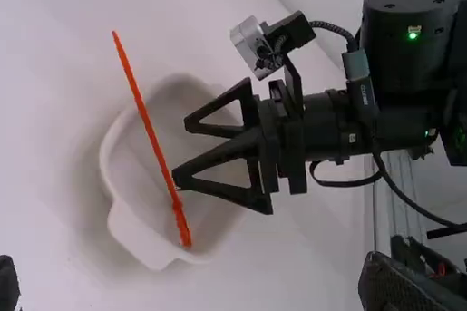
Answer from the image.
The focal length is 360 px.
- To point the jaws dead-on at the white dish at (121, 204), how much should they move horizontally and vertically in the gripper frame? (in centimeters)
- 4.9 cm left / 8.2 cm down
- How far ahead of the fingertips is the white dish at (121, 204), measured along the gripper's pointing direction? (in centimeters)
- 14.5 cm
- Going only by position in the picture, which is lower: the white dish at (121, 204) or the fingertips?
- the fingertips
